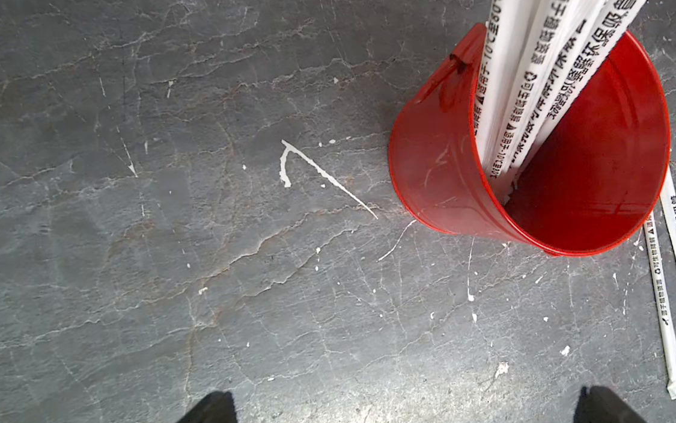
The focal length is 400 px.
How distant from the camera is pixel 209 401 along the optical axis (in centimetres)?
9.8

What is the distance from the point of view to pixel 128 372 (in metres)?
0.231

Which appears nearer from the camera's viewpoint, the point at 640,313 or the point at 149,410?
the point at 149,410

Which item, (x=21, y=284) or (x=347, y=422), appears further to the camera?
(x=347, y=422)

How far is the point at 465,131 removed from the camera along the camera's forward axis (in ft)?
0.469

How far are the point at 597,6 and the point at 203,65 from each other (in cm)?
19.8

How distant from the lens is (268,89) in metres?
0.238

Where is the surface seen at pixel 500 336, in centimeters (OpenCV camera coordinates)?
(11.0, 7.8, 26.0)

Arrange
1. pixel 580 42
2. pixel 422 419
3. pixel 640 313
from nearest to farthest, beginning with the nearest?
pixel 580 42 < pixel 422 419 < pixel 640 313

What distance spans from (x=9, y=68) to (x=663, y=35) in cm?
42.5

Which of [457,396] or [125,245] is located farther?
[457,396]

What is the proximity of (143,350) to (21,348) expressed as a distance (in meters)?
0.051

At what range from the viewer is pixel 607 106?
0.172 m

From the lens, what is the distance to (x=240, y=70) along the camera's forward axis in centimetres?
23.6

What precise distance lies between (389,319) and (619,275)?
18.0 cm

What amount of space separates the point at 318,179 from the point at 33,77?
0.143 m

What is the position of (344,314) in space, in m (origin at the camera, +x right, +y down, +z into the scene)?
(0.006, 0.056, 0.245)

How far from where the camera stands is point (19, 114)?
0.223m

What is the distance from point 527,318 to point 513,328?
0.48 inches

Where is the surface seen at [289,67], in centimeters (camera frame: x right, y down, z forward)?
(-2.6, -7.9, 23.9)

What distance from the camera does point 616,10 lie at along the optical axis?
0.318 feet

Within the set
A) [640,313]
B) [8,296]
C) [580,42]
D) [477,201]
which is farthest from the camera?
[640,313]

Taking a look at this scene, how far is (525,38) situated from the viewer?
0.116 m
